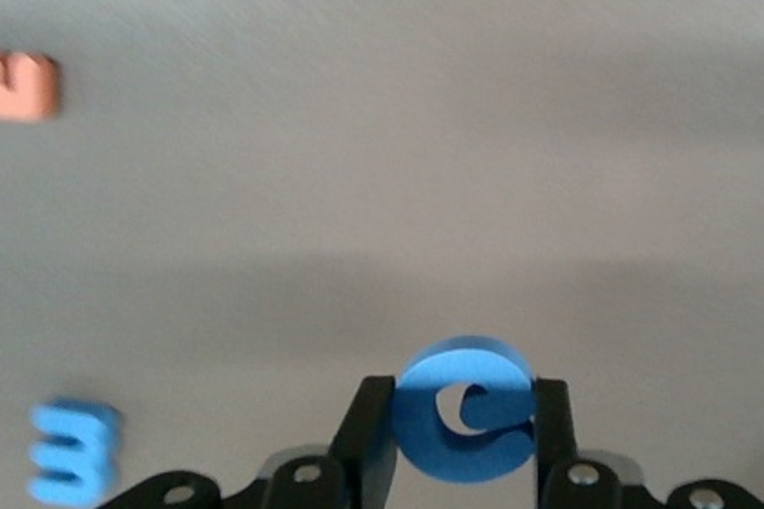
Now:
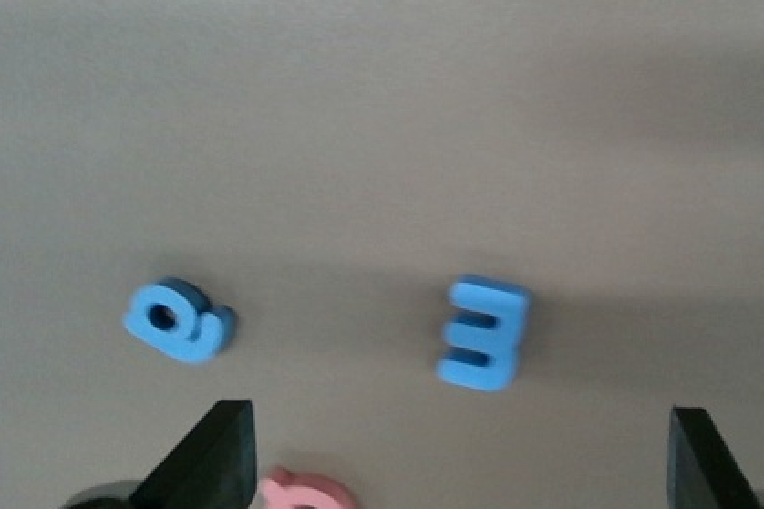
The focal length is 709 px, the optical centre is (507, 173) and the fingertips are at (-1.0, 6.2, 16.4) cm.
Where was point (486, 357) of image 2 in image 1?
[73, 476]
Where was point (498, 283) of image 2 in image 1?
[75, 406]
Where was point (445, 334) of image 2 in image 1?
[33, 456]
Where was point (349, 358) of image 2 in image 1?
out of view
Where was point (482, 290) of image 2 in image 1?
[60, 415]
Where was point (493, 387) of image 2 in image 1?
[83, 503]
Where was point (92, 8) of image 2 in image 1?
out of view
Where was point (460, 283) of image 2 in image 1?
[34, 410]
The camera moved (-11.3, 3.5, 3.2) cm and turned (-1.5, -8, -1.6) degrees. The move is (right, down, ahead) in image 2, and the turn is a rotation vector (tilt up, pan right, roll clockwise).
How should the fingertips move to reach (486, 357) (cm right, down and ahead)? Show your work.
Same point in image 1: (73, 476)
Lens distortion: small
Without the rotation = (73, 476) rotated by (1.5, 8, 1.6) degrees = (195, 424)
Disparity in x = 195 − 486 = -291 px
Pixels from centre = 195 − 507 = -312 px
Depth = (focal length × move right − pixels from centre × move ahead) / disparity = (709 × (-11.3) − (-312) × 3.2) / (-291) = (-8011.7 − (-998.4)) / (-291) = -7013.3 / (-291) = 24.1 cm
Right of the camera = (x − centre x) × depth / focal length = (486 − 507) × 24.1 / 709 = -0.7 cm
Down from the camera = (y − centre y) × depth / focal length = (357 − 173) × 24.1 / 709 = 6.3 cm
Offset = (right, down, depth) − fingertips = (-0.7, 6.3, 24.1) − (-1.0, 6.2, 16.4) = (0.3, 0.1, 7.7) cm
Between the fingers? no
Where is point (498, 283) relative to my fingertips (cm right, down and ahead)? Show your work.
Same point in image 1: (75, 406)
Lens distortion: small
Without the rotation = (75, 406) rotated by (1.5, 8, 1.6) degrees = (198, 360)
Disparity in x = 198 − 498 = -300 px
Pixels from centre = 198 − 507 = -309 px
Depth = (focal length × move right − pixels from centre × move ahead) / disparity = (709 × (-11.3) − (-309) × 3.2) / (-300) = (-8011.7 − (-988.8)) / (-300) = -7022.9 / (-300) = 23.4 cm
Right of the camera = (x − centre x) × depth / focal length = (498 − 507) × 23.4 / 709 = -0.3 cm
Down from the camera = (y − centre y) × depth / focal length = (283 − 173) × 23.4 / 709 = 3.6 cm
Offset = (right, down, depth) − fingertips = (-0.3, 3.6, 23.4) − (-1.0, 6.2, 16.4) = (0.7, -2.6, 7.0) cm
Between the fingers? no
